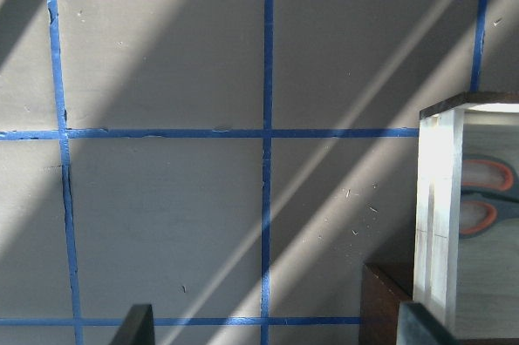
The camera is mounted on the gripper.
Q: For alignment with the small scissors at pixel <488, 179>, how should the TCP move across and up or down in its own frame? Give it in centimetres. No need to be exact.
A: 20 cm right and 2 cm up
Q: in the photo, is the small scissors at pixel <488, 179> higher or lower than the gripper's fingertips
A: higher
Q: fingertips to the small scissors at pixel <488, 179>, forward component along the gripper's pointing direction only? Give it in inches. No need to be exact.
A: 9 in
